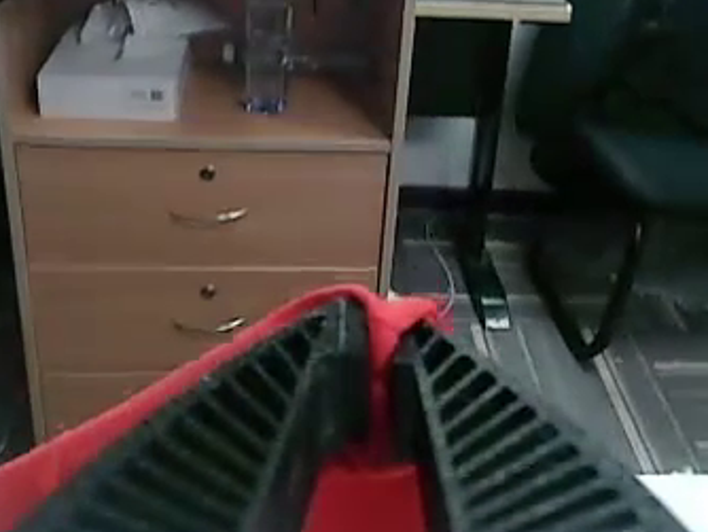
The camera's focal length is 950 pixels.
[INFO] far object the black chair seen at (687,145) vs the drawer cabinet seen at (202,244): black chair
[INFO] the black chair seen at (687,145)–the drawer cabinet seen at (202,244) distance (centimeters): 106.8
